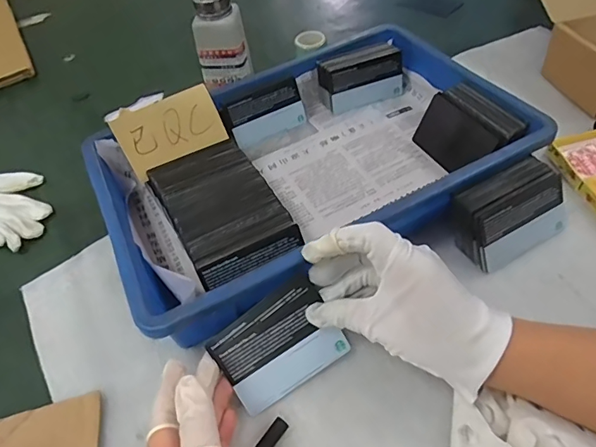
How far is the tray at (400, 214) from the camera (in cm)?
43.0
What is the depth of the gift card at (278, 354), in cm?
32.5
